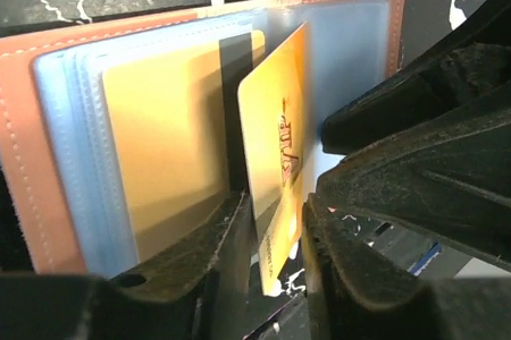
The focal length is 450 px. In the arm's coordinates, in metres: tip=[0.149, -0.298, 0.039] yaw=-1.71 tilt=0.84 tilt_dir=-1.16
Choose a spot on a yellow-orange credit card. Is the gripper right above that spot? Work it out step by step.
Yellow-orange credit card: at (273, 129)
Spot straight below the gripper: (268, 195)
Error right in the image ≈ 0.004 m
Error up in the image ≈ 0.023 m
Image right, in the arm's axes = (cos(yaw), sin(yaw)) = (cos(-1.71), sin(-1.71)) = (-0.139, -0.990)
Image up, in the arm's axes = (-sin(yaw), cos(yaw)) = (0.990, -0.139)
Move = error right · image right + error up · image up = 0.004 · (-0.139, -0.990) + 0.023 · (0.990, -0.139) = (0.022, -0.007) m
New position = tip + move = (0.149, -0.298) + (0.022, -0.007) = (0.171, -0.305) m
Length of the move = √(0.022² + (-0.007)²) = 0.023 m
Lined up (within 0.02 m)? 0.023 ≥ 0.02, so no
